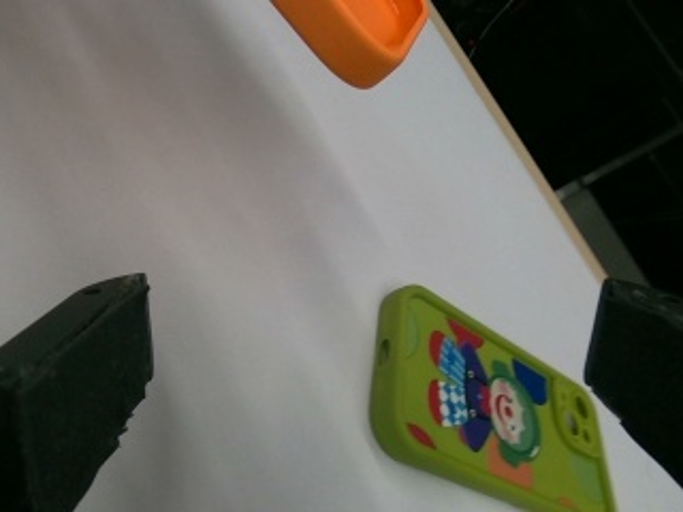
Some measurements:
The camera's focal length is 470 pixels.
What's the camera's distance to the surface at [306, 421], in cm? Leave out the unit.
15.8
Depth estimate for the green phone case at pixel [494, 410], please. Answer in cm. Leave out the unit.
20.9
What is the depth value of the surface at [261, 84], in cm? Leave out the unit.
22.2
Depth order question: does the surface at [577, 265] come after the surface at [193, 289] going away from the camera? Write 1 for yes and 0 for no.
1
